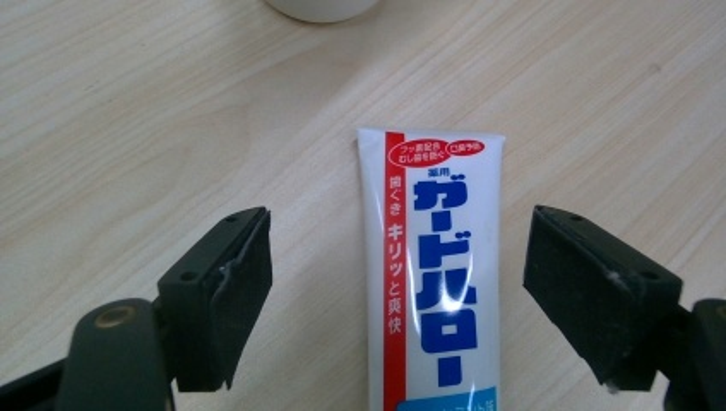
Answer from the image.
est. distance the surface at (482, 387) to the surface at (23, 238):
18 centimeters
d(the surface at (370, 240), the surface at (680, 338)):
9 centimeters
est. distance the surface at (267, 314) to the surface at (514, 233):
11 centimeters
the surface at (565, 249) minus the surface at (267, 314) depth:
-6 centimeters
